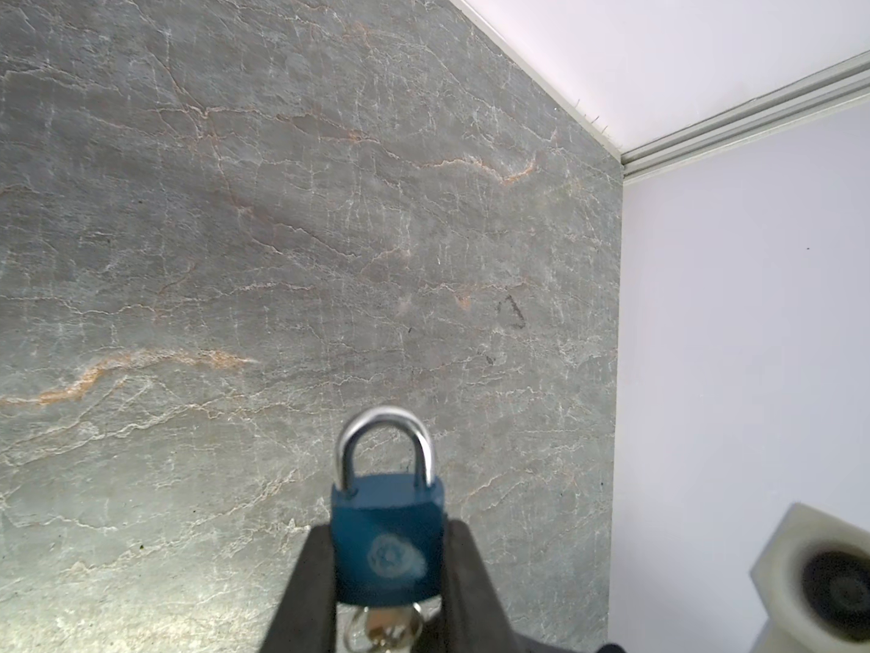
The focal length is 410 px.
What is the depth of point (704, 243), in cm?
56.2
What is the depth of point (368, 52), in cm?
38.3
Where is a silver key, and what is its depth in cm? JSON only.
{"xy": [379, 630], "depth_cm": 6.5}
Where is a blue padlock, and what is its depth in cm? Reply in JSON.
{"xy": [388, 508], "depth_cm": 8.4}
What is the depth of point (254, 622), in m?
0.279
